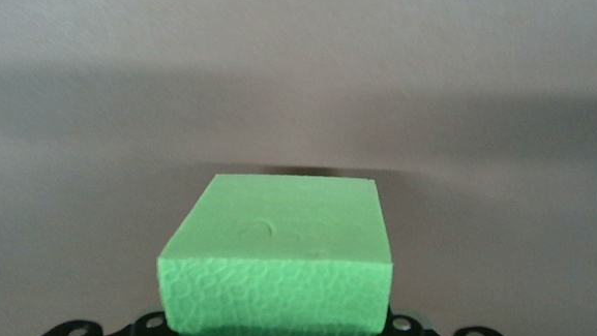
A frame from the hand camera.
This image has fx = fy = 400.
Question: I'm curious how wide the small green foam cube is. Answer in centimetres. Leave out the unit.
Answer: 5.8

Question: how far away is the small green foam cube from the camera in this shot
Answer in centimetres. Leave out the unit.
Answer: 10.1

